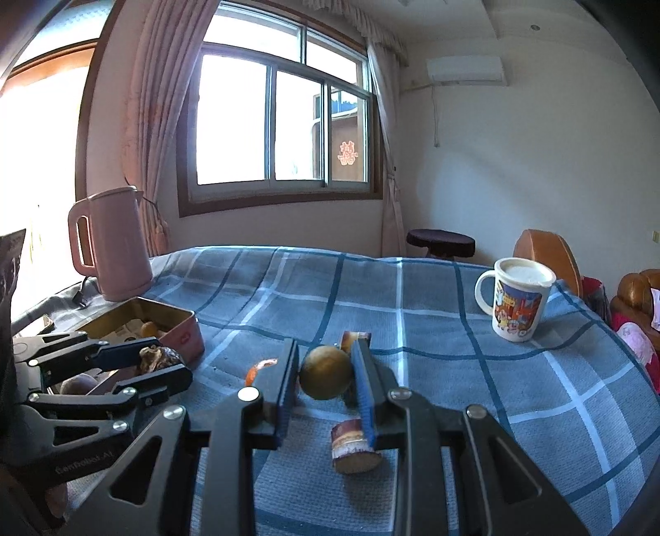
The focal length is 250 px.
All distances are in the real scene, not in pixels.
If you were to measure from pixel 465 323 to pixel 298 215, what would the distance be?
1.490 metres

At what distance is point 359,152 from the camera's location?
2.175 m

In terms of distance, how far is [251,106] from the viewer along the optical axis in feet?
4.185

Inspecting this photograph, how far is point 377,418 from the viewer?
0.069m

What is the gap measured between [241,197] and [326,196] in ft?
2.330

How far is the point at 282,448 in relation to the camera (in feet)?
0.532

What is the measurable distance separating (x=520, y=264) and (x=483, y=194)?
2167 mm

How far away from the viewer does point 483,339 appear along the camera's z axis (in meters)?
0.288

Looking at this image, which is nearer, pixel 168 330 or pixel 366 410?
pixel 366 410

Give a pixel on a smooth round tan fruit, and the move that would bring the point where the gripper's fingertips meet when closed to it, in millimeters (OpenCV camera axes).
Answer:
(325, 372), offset (0, 3, -22)

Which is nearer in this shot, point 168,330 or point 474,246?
point 168,330

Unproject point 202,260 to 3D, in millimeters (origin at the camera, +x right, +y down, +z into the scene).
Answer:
(-252, -46, 491)

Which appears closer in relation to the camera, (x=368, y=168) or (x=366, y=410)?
(x=366, y=410)

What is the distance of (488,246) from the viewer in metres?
2.013

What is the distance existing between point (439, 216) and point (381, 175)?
2.344ft

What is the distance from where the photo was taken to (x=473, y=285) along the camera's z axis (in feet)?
1.205

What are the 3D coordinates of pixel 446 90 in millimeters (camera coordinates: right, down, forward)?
(1237, -1907, 1737)

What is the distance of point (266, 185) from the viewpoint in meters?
1.500
